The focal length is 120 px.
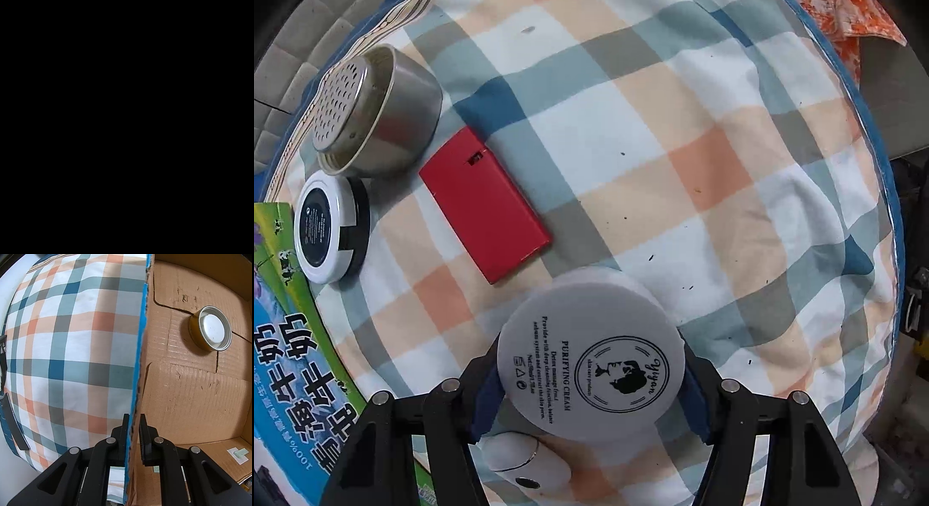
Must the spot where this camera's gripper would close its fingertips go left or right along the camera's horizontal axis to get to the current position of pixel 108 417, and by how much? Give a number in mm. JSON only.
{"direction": "left", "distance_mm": 33}

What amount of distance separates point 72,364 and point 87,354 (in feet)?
0.09

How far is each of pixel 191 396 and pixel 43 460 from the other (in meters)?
0.34

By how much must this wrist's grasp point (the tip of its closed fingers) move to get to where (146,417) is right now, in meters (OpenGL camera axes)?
(0.021, -0.011, -0.027)

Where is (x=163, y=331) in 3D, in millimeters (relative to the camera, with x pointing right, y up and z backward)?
(49, 66, -145)

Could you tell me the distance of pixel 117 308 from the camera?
0.481 ft

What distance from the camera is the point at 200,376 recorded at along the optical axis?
0.476 ft

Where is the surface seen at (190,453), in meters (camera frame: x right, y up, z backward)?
(0.041, -0.047, -0.057)

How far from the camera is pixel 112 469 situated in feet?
0.55

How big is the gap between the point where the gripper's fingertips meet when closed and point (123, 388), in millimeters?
42

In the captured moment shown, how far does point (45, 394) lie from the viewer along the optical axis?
6.52 inches

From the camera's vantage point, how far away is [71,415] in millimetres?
166

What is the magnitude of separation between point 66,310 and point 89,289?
4.9cm

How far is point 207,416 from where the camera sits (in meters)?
0.15

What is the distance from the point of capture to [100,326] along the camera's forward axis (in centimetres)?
15.1

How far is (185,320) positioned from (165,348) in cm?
5.8

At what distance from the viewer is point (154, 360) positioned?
14.9 cm

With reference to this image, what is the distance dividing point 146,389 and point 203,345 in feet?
0.33

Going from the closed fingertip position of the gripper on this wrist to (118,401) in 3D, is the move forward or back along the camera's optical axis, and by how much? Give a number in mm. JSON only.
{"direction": "forward", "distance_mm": 30}

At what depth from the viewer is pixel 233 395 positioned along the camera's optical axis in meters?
0.14

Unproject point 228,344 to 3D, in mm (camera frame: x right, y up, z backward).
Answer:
(144, 54, -116)

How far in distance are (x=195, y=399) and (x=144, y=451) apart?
122 mm
